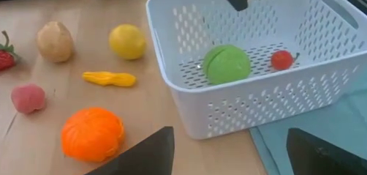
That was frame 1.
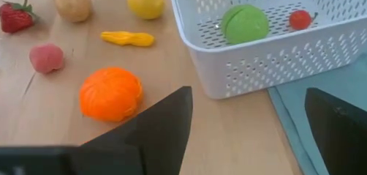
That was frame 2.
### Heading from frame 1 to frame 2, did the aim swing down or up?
down

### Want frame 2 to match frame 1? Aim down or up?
up

